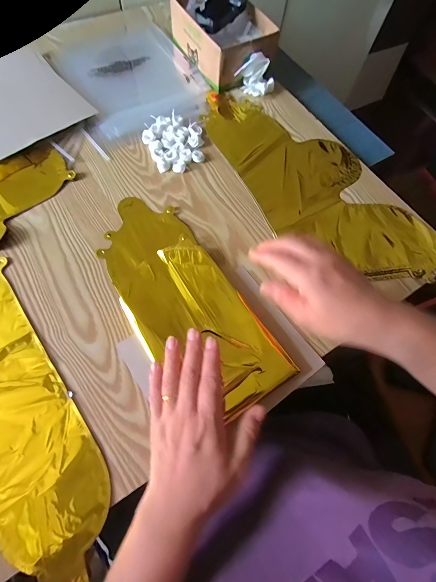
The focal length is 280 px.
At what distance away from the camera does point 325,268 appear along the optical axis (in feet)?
0.815

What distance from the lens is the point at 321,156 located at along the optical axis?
47.5 centimetres

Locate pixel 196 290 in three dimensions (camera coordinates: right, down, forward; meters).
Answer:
(-0.027, 0.000, 0.362)

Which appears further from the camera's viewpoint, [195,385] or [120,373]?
[120,373]

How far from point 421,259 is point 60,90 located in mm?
644

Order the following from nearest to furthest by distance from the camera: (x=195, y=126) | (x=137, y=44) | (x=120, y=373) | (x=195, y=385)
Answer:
(x=195, y=385) < (x=120, y=373) < (x=195, y=126) < (x=137, y=44)

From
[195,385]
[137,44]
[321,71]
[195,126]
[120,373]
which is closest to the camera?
[195,385]

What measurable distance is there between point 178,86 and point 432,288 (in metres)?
0.847

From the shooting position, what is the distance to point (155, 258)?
0.383m

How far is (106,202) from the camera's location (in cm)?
41.9

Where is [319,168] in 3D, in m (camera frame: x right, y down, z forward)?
(0.168, -0.201, 0.464)

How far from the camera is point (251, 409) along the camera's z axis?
0.264 meters

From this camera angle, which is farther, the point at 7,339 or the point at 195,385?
the point at 7,339

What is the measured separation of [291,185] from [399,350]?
299 millimetres

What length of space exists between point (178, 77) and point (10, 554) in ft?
2.328

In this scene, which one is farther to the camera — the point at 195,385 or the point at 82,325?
the point at 82,325

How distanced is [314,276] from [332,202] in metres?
0.249

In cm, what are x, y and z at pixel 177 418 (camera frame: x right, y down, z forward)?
(-3.7, 11.7, 25.7)

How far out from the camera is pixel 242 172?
1.498 ft

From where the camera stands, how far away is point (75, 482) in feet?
0.918

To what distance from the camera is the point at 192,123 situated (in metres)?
0.478

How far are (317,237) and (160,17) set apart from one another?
63.4 cm

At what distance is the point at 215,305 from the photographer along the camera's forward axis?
35.3 cm
